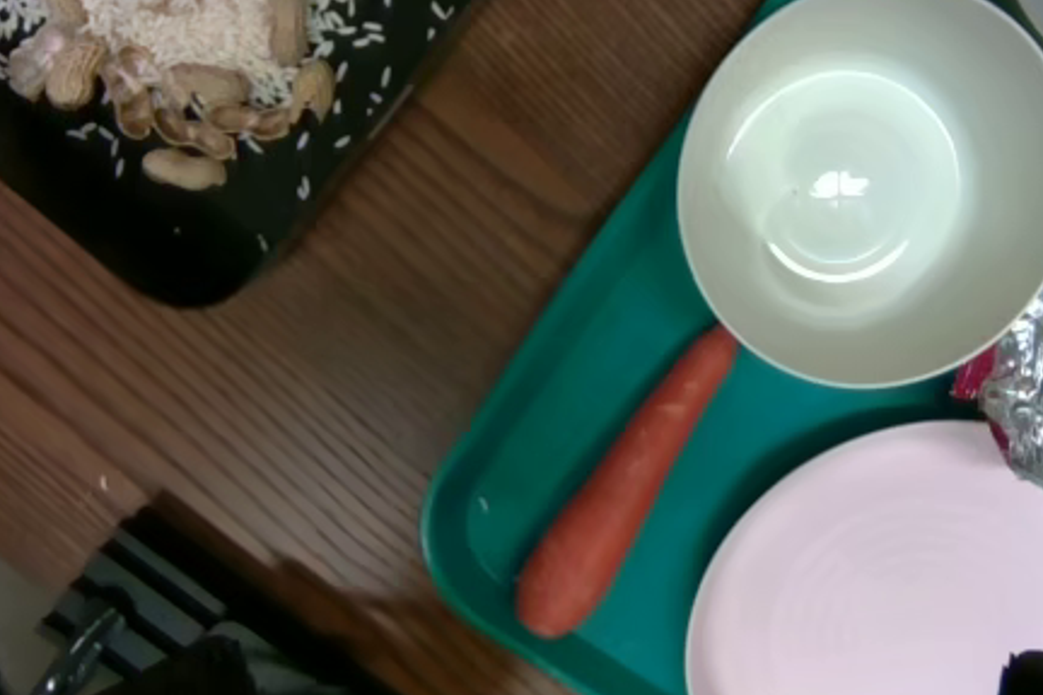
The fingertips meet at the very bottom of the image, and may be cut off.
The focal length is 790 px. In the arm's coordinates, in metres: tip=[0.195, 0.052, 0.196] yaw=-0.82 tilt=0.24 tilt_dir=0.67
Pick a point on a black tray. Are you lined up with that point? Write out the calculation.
Black tray: pixel (216, 244)
Going straight down, the gripper lands at: (615, 376)
Error right in the image ≈ -0.143 m
Error up in the image ≈ 0.047 m
Image right, in the arm's axes = (cos(yaw), sin(yaw)) = (cos(-0.82), sin(-0.82)) = (0.682, -0.731)
Image up, in the arm's axes = (-sin(yaw), cos(yaw)) = (0.731, 0.682)
Move = error right × image right + error up × image up = -0.143 × (0.682, -0.731) + 0.047 × (0.731, 0.682) = (-0.063, 0.137) m
Target = tip + move = (0.195, 0.052) + (-0.063, 0.137) = (0.132, 0.189) m
Distance to move = √((-0.063)² + 0.137²) = 0.151 m
Lined up (within 0.02 m)? 0.151 ≥ 0.02, so no
